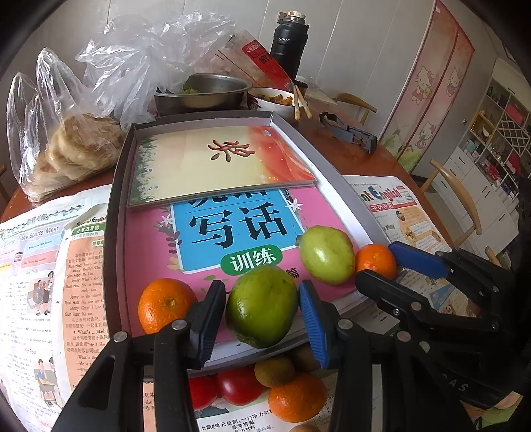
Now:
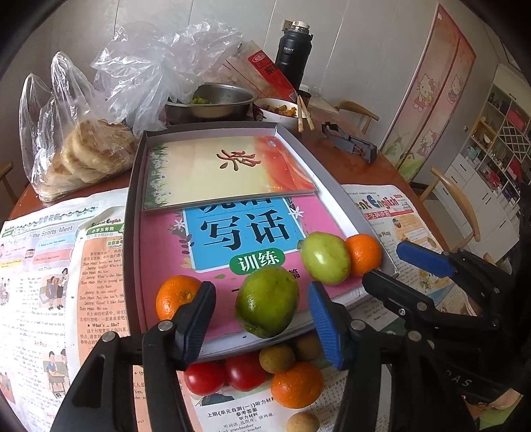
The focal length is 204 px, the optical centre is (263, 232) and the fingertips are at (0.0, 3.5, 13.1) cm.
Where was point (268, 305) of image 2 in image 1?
[264, 311]
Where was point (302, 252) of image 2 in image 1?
[301, 248]
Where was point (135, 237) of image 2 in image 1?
[119, 236]
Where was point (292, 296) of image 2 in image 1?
[290, 300]
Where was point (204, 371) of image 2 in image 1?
[194, 385]
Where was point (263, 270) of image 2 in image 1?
[257, 270]
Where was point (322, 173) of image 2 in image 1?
[321, 163]
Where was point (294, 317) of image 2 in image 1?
[293, 323]
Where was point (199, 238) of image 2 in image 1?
[187, 235]
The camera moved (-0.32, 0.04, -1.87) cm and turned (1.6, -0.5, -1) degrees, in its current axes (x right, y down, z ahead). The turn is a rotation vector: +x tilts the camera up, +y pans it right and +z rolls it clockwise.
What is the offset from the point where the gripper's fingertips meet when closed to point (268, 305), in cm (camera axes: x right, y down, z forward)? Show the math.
Same point in image 1: (264, 311)
Lens distortion: small
Corrected for the turn = (264, 311) rotated by (-1.6, 0.5, 1) degrees = (264, 318)
Shift in y = 318 − 305 = 13 px
Pixels from centre = 318 − 232 = 86 px
Depth = (focal length × move down − pixels from centre × move ahead) / shift = (204 × 0.04 − 86 × (-1.87)) / 13 = (8.16 − (-160.82)) / 13 = 168.98 / 13 = 13.0 cm
Right of the camera ≈ 0.4 cm
Down from the camera ≈ 4.9 cm
Offset = (right, down, depth) − fingertips = (0.4, 4.9, 13.0) − (0.0, 3.5, 13.1) = (0.4, 1.4, -0.1) cm
Between the fingers? maybe
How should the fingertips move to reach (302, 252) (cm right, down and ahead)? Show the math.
Same point in image 1: (301, 248)
Lens distortion: small
Corrected for the turn = (301, 248) rotated by (-1.6, 0.5, 1) degrees = (303, 254)
Shift in y = 254 − 252 = 2 px, too small to triangulate
Estimated depth ≈ 17.0 cm
Right of the camera = (x − centre x) × depth / focal length = (302 − 263) × 17.0 / 204 = 3.2 cm
Down from the camera = (y − centre y) × depth / focal length = (252 − 232) × 17.0 / 204 = 1.7 cm
Offset = (right, down, depth) − fingertips = (3.2, 1.7, 17.0) − (0.0, 3.5, 13.1) = (3.2, -1.8, 3.9) cm
Between the fingers? no
